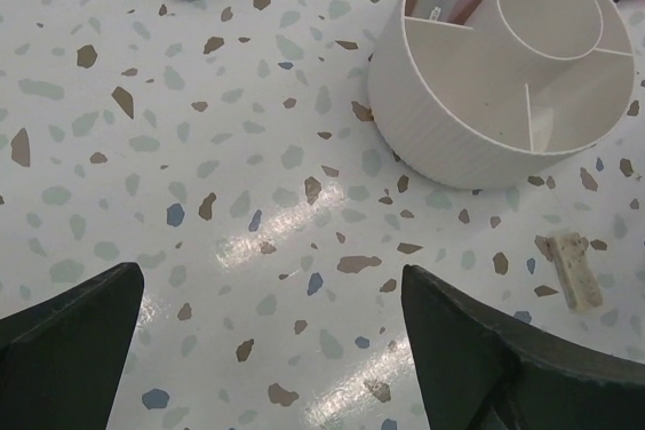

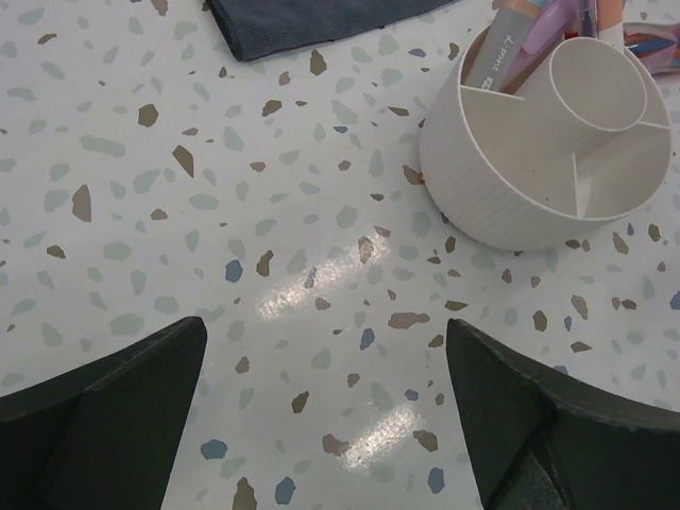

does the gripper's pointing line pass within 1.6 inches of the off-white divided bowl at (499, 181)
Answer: No.
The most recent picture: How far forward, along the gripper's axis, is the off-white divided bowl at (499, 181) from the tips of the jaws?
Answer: 4.2 inches.
